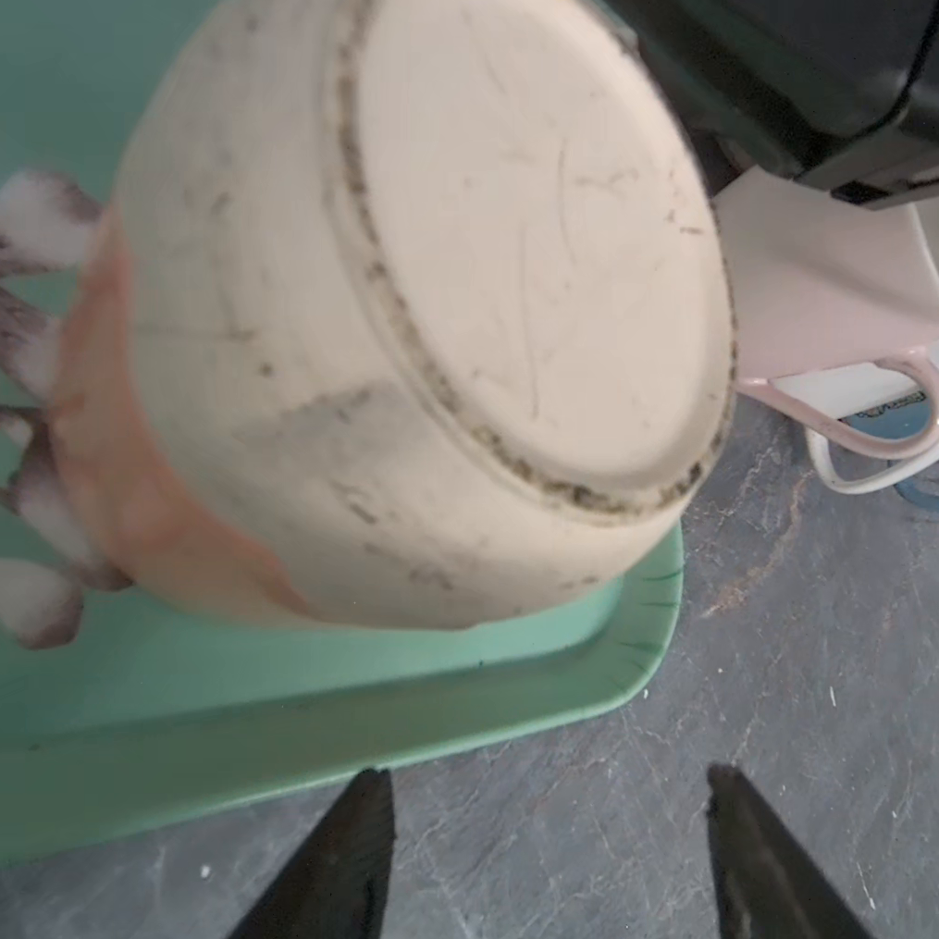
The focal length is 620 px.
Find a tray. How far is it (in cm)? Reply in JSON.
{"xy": [203, 717], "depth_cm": 12.1}
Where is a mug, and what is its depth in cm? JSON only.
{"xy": [857, 289], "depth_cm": 19.5}
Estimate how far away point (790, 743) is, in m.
0.27
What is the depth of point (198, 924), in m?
0.12
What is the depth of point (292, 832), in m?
0.13
